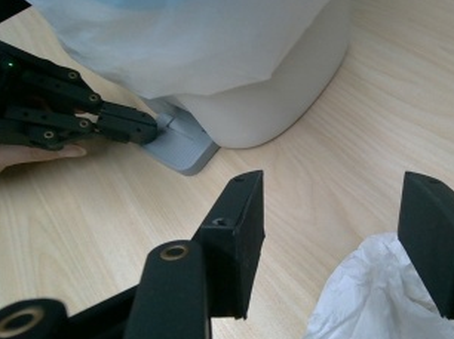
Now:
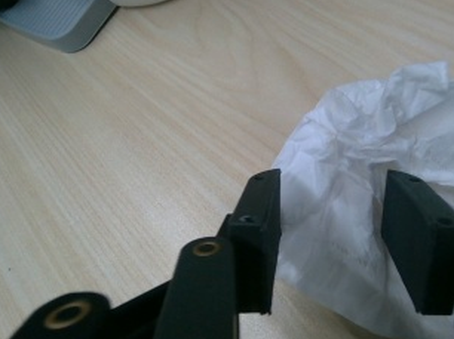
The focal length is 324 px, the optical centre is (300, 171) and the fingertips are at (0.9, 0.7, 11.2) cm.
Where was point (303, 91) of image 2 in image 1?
[347, 228]
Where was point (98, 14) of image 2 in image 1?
[209, 152]
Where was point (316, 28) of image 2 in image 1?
[356, 182]
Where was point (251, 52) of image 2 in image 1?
[311, 192]
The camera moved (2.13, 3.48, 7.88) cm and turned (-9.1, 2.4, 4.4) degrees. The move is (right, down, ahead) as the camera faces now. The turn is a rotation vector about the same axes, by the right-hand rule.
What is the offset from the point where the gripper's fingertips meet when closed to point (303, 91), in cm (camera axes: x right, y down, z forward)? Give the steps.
Match in image 1: (347, 228)
Lens distortion: small
Without the rotation = (347, 228) rotated by (9.1, -2.4, -4.4) degrees = (335, 173)
Disparity in y = 173 − 91 = 82 px
Pixels from centre = 173 − 171 = 2 px
Depth = (focal length × move down − pixels from centre × move ahead) / disparity = (324 × 3.48 − 2 × 7.88) / 82 = (1127.52 − 15.76) / 82 = 1111.76 / 82 = 13.6 cm
Right of the camera = (x − centre x) × depth / focal length = (303 − 300) × 13.6 / 324 = 0.1 cm
Down from the camera = (y − centre y) × depth / focal length = (91 − 171) × 13.6 / 324 = -3.4 cm
Offset = (right, down, depth) − fingertips = (0.1, -3.4, 13.6) − (0.9, 0.7, 11.2) = (-0.8, -4.1, 2.4) cm
If I closed now, would that point be between the fingertips? no
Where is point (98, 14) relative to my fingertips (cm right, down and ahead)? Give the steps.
Match in image 1: (209, 152)
Lens distortion: small
Without the rotation = (209, 152) rotated by (9.1, -2.4, -4.4) degrees = (189, 107)
Disparity in y = 107 − 14 = 93 px
Pixels from centre = 107 − 171 = -64 px
Depth = (focal length × move down − pixels from centre × move ahead) / disparity = (324 × 3.48 − (-64) × 7.88) / 93 = (1127.52 − (-504.32)) / 93 = 1631.84 / 93 = 17.5 cm
Right of the camera ≈ -11.1 cm
Down from the camera ≈ -8.6 cm
Offset = (right, down, depth) − fingertips = (-11.1, -8.6, 17.5) − (0.9, 0.7, 11.2) = (-12.0, -9.3, 6.3) cm
If I closed now, would that point be between the fingertips? no
